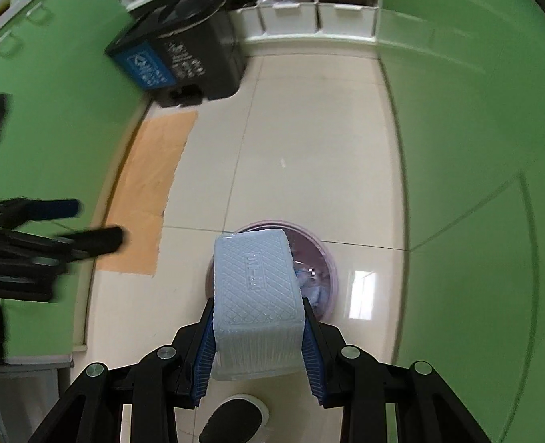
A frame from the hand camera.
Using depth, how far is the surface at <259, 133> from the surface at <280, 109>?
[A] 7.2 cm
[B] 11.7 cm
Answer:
B
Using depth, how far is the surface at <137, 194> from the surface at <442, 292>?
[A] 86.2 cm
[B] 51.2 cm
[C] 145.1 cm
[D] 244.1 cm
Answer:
A
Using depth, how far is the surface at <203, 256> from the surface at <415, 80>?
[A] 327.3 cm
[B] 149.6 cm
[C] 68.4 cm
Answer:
C
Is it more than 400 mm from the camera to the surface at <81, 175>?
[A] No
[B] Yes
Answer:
B
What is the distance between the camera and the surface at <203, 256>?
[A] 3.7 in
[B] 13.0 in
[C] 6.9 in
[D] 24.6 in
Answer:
D
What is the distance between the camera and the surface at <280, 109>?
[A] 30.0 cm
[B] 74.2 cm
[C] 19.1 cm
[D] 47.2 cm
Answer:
B
